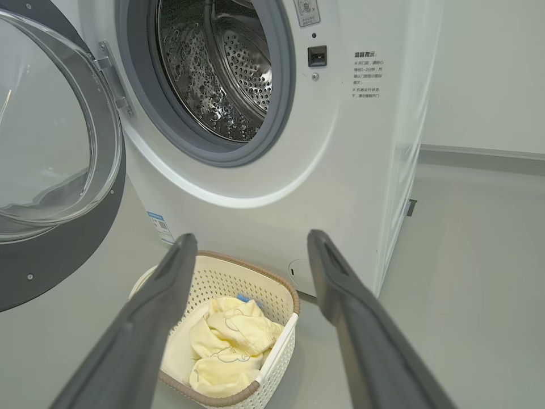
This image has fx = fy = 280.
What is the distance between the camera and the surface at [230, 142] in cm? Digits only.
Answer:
50.1
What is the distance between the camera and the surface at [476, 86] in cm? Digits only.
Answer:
77.0
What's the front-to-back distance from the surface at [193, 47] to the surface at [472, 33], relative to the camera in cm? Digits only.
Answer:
16.5
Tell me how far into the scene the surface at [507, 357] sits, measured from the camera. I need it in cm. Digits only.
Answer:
46.7
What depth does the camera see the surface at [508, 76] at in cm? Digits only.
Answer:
72.9
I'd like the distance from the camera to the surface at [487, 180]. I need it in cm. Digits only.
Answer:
85.3
